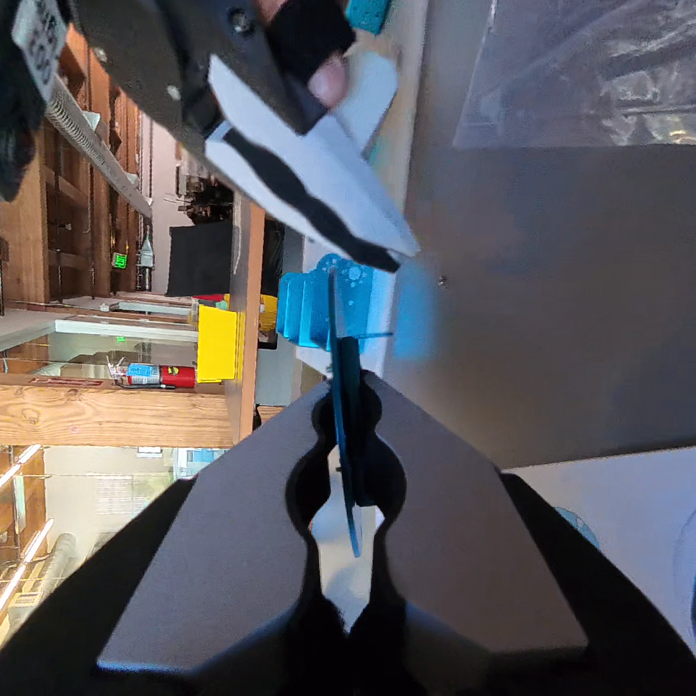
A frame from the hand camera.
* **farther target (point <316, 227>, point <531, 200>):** point <316, 227>
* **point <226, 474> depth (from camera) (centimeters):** 9.3
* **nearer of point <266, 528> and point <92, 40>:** point <266, 528>
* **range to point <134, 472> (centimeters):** 439.9
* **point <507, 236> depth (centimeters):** 20.5
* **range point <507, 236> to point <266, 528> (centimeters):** 16.2
